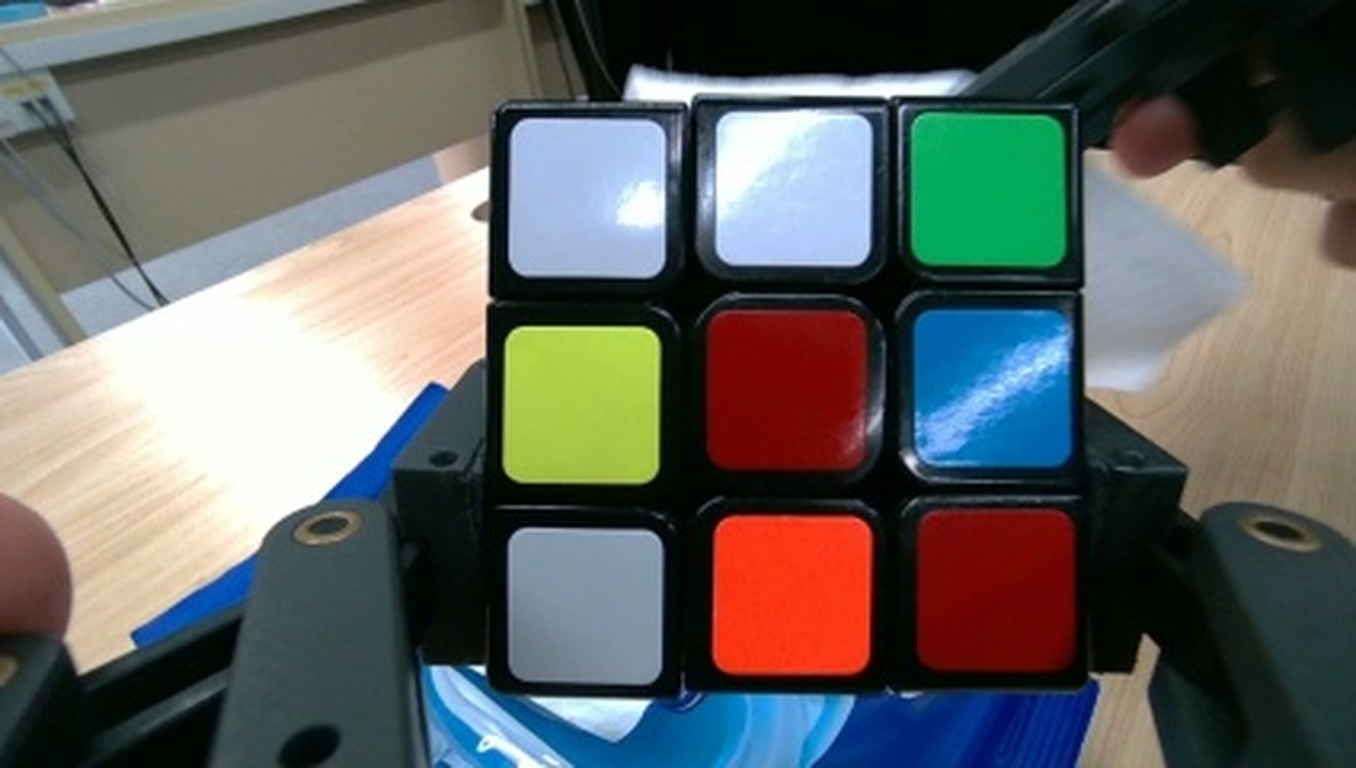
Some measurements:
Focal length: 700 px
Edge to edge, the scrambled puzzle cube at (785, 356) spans 6.3 centimetres.
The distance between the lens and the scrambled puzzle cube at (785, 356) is 7.3 centimetres.
